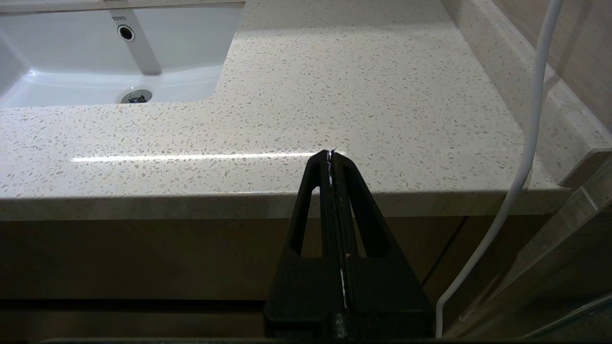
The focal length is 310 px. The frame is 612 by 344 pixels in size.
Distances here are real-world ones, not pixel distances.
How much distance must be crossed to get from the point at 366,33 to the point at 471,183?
21.4 centimetres

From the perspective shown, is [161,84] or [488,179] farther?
[161,84]

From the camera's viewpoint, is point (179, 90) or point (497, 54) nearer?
point (497, 54)

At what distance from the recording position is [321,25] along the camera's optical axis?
35.1 centimetres

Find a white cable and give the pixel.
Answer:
[526,143]

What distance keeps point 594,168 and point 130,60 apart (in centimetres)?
60.2

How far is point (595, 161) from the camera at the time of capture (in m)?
0.169

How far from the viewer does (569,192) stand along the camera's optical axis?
187 mm

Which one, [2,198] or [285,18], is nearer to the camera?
[2,198]

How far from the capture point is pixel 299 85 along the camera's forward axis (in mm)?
274

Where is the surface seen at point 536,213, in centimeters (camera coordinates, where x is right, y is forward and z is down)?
(15.2, 20.3, 2.7)

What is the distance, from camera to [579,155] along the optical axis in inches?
6.80

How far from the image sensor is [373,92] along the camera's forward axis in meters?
0.262

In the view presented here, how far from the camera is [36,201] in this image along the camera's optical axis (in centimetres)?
20.0

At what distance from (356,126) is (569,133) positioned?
13.0 cm

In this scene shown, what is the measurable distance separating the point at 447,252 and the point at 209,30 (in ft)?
1.483

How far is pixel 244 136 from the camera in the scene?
0.228 meters

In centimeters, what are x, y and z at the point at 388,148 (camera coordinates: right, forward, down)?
(5.7, 21.7, -1.8)
